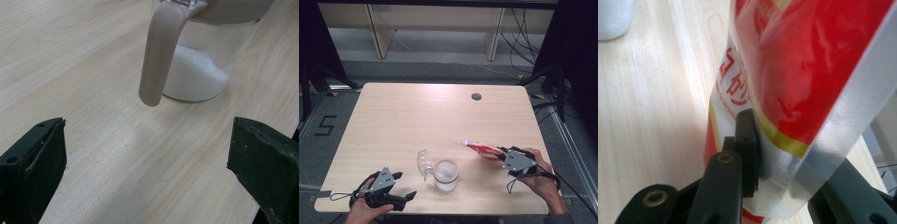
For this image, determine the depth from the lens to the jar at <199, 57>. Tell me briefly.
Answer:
16 cm.
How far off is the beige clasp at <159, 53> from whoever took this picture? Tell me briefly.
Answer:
Depth: 13 cm.
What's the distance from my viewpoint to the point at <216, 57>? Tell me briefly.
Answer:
About 17 cm.
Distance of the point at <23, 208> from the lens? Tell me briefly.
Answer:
About 6 cm.
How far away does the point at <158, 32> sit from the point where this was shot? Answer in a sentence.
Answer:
I'd say 12 cm.
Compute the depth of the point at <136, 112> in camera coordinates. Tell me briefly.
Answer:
Around 18 cm.
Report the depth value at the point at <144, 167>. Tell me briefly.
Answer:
16 cm or so.
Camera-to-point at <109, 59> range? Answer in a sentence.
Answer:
Its depth is about 22 cm.
